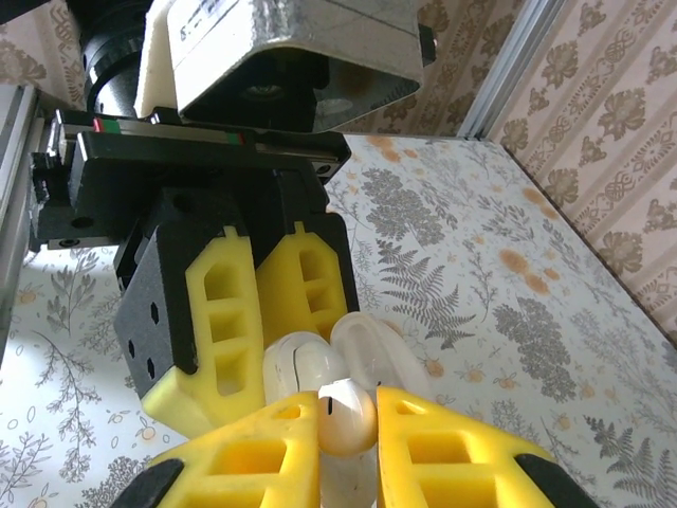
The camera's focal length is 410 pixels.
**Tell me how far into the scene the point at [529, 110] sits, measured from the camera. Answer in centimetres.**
About 72.4 cm.

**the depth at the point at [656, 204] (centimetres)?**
About 54.2 cm from the camera.

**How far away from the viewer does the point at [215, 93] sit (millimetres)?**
80 mm or so.

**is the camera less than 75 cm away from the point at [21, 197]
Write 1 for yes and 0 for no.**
1

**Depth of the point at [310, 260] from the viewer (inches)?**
5.2 in or so.

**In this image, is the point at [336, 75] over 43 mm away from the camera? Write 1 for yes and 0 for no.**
1

